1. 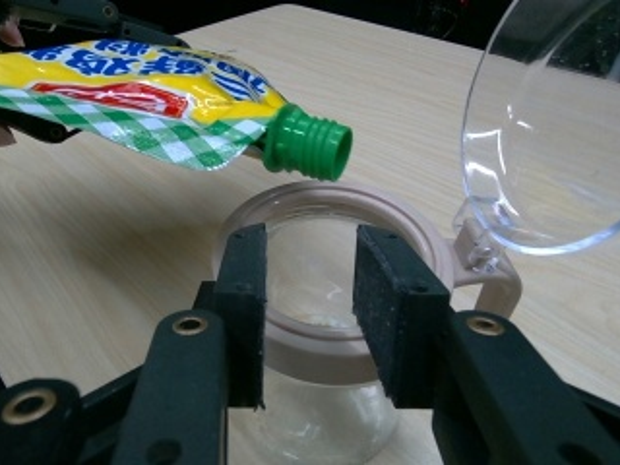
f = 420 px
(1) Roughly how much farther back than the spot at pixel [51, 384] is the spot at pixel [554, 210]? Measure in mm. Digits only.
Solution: 69
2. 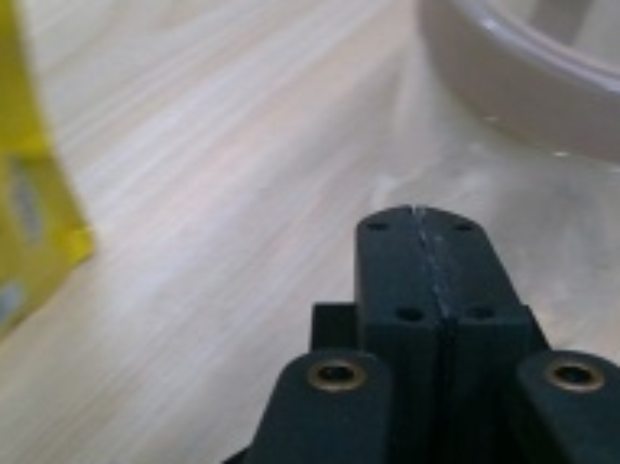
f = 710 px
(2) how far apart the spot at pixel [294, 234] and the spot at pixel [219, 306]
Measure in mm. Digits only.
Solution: 34
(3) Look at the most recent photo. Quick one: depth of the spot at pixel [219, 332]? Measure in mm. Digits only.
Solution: 194
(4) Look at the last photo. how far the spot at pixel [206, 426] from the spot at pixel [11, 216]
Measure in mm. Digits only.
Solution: 67
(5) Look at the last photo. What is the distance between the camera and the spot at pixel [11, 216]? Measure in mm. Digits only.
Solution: 158
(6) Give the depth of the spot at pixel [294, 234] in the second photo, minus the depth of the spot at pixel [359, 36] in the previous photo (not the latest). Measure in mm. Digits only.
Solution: -370
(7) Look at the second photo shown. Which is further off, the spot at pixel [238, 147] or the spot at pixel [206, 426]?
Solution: spot at pixel [238, 147]
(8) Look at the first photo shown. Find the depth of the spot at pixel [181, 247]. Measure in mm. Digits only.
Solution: 270
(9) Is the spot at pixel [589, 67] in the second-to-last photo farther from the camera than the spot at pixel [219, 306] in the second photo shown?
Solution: nope
